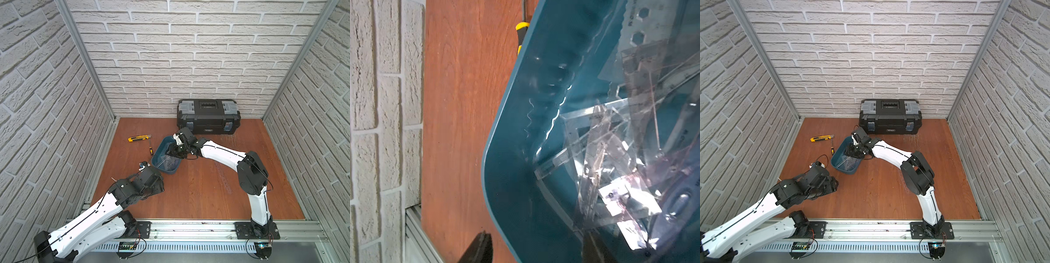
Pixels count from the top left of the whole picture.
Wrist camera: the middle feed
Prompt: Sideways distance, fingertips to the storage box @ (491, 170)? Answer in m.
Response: left 0.048 m

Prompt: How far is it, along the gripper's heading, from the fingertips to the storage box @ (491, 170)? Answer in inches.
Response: 3.7 in

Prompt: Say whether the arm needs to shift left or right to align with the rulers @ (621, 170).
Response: right

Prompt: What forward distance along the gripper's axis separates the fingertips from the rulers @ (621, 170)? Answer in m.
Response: 0.075 m

